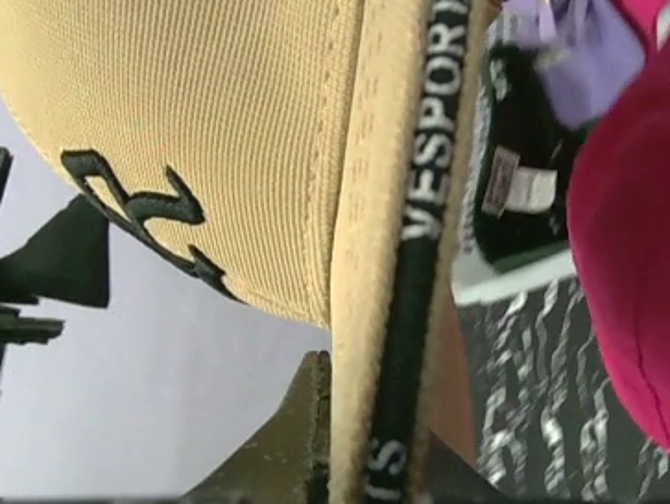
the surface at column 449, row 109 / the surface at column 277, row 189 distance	6 centimeters
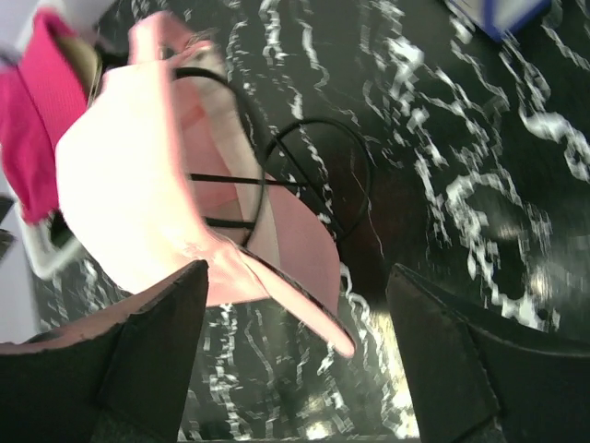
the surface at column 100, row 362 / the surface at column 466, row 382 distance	8 centimeters
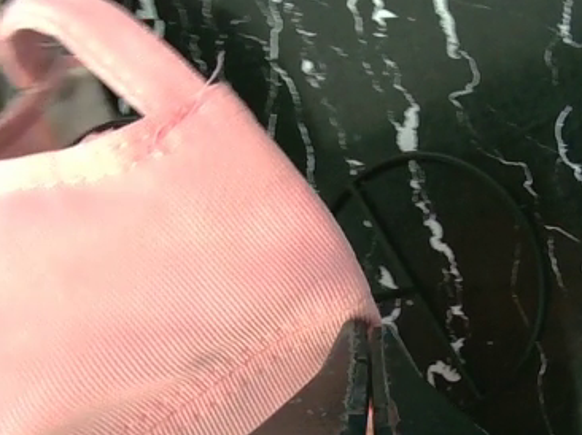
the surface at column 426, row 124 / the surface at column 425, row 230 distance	6 centimeters
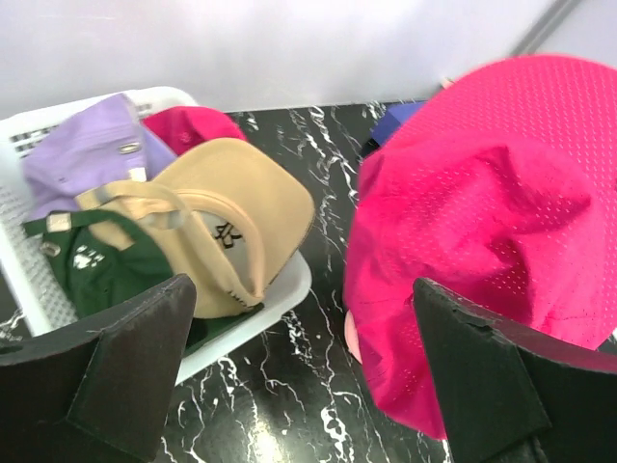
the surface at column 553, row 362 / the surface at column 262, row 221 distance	39 centimeters
